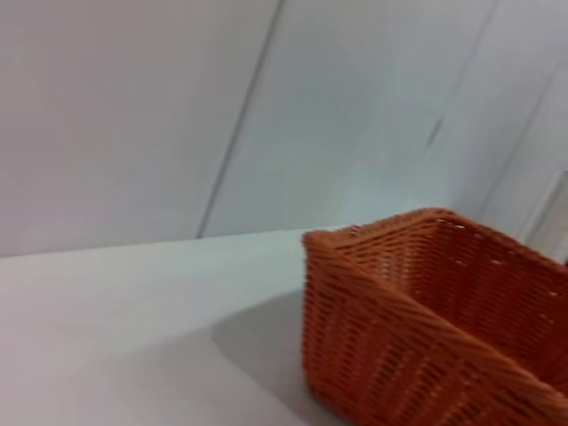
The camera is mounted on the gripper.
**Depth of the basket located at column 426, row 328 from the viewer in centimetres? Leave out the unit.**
26.7

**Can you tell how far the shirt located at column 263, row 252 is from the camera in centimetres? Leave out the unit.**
No shirt in this image.

